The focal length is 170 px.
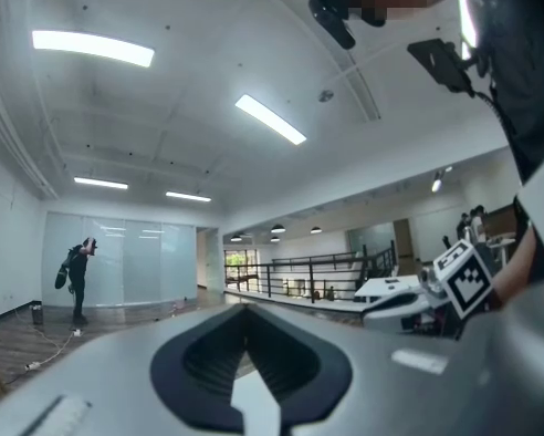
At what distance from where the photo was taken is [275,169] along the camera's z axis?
4.076 meters

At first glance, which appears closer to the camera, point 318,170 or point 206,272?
point 318,170

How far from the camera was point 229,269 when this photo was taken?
501.7cm

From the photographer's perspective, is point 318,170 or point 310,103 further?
point 318,170

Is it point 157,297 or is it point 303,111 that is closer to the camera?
point 303,111

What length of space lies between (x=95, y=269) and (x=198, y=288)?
3484 millimetres

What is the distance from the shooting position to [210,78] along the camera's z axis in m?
1.813

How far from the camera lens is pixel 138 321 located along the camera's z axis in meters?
2.038

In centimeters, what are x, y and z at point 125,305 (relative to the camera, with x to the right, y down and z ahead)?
(-330.5, 205.0, 267.2)

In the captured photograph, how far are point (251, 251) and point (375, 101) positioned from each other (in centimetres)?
467.5

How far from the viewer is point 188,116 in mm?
2383

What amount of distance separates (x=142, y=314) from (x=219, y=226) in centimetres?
343.4

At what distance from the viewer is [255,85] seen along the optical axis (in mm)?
2075

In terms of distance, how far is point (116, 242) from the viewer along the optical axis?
9.553ft

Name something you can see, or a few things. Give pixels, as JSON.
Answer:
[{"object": "railing", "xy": [307, 273]}, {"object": "distant person", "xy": [76, 273]}]

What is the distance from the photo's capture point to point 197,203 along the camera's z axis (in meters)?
4.860

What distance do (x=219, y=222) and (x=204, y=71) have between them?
14.043 ft

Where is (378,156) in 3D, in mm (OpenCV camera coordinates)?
(1806, -1022, 2590)
